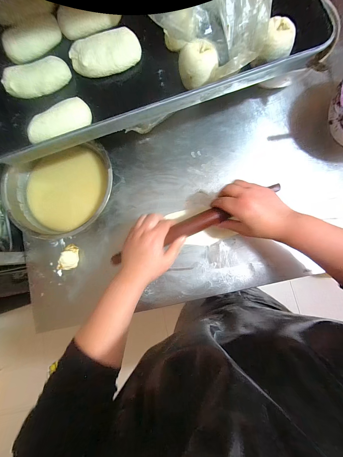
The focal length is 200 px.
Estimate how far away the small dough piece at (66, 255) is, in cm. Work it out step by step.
Edges: (69, 244), (68, 270)
Actual size ≈ 5.6 cm
Size in pixels = √((69 - 68)² + (270 - 244)²) = 26 px
Distance from the camera = focal length × actual size / size in pixels = 200 × 5.6 / 26 = 43.1 cm
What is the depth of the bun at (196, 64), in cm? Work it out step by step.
Edges: (196, 39), (196, 89)
Actual size ≈ 8.2 cm
Size in pixels = 89 - 39 = 50 px
Distance from the camera = focal length × actual size / size in pixels = 200 × 8.2 / 50 = 32.8 cm
